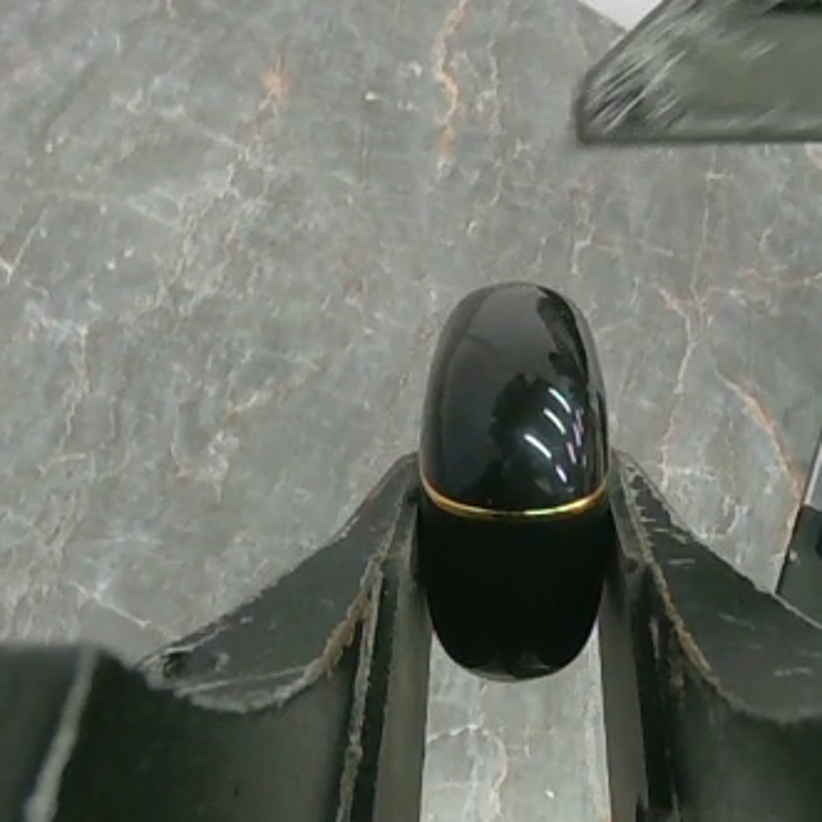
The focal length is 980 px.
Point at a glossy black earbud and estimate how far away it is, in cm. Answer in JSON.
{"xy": [512, 453], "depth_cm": 11.6}
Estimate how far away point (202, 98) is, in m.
0.53
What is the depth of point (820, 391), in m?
0.57
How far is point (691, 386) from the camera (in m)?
0.53
